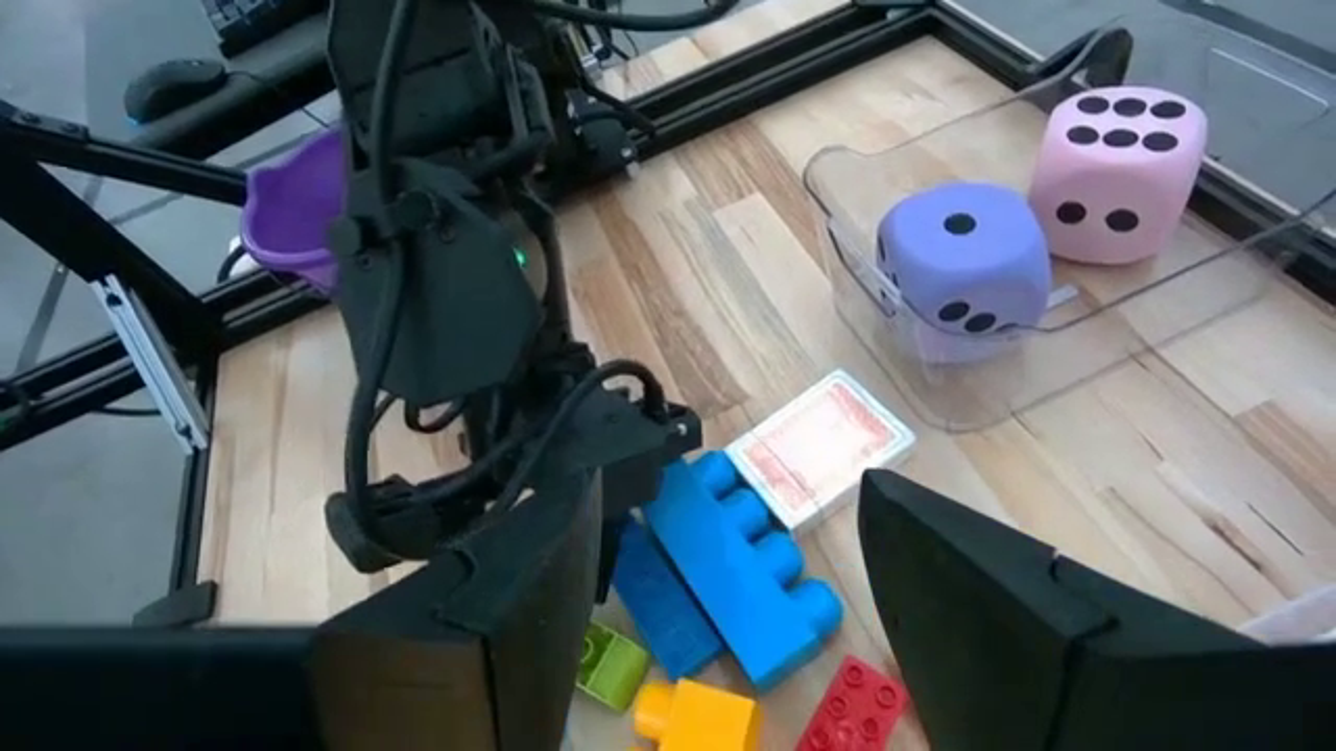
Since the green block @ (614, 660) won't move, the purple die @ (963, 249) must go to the left in the image to meet it.
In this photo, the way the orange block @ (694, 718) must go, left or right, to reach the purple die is right.
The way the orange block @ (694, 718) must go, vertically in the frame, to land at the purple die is up.
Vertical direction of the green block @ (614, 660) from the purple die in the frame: down
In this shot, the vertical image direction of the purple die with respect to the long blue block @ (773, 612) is up.
